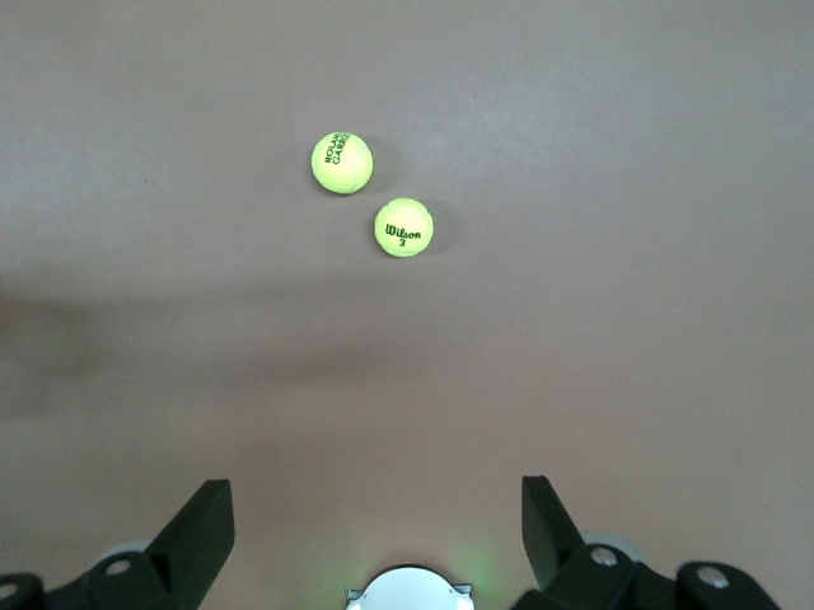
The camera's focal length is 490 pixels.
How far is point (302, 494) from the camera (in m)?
0.689
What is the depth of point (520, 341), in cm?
64.0
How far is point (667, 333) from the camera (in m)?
0.638
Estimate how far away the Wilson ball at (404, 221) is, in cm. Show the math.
Actual size: about 6.7 cm
Endpoints: (404, 197), (404, 257)
Apparent size = 257 - 197 = 60 px
Depth = focal length * actual size / apparent size = 490 * 6.7 / 60 = 54.7 cm
